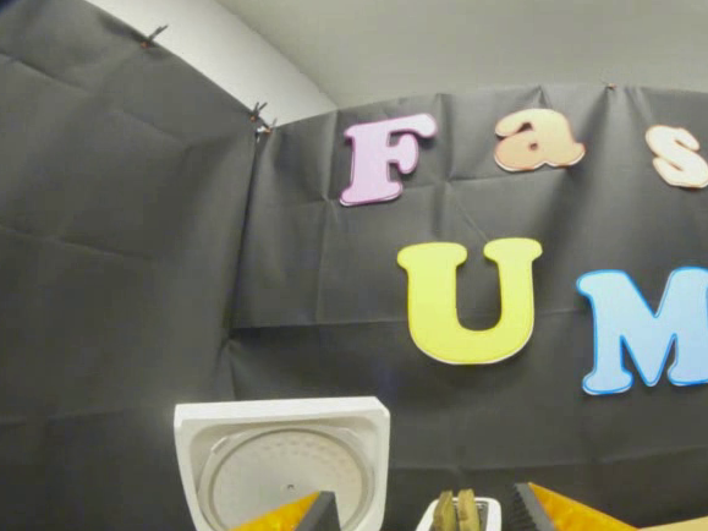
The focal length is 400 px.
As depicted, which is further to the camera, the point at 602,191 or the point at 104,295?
the point at 104,295

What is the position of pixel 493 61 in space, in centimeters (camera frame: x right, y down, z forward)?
(87.2, -165.9, 226.6)

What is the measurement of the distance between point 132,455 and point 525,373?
712 mm

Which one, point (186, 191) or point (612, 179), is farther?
point (186, 191)

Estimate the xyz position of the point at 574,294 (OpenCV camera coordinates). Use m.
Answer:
(0.304, 0.038, 0.480)

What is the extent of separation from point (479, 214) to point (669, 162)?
1.125 feet

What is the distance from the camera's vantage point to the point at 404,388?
565 mm

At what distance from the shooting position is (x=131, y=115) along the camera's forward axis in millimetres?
736

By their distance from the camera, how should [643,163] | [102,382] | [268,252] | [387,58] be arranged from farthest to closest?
[387,58] → [268,252] → [102,382] → [643,163]

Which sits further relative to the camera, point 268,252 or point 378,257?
point 268,252

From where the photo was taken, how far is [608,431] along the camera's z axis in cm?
39.8

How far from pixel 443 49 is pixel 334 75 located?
916mm

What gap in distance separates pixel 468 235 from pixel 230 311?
580 mm

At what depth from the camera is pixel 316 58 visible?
2.681 meters

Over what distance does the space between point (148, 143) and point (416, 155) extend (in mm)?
602

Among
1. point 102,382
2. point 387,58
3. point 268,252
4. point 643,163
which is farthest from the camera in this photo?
point 387,58

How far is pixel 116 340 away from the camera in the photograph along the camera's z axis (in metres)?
0.632

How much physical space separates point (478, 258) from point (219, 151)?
779 mm

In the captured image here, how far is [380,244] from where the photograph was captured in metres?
0.683

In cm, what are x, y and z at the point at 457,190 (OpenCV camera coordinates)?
(17.0, -14.8, 63.3)

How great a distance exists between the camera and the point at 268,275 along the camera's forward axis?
83.2 cm

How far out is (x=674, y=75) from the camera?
1.494 meters

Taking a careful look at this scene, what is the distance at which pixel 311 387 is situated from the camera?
0.657 m
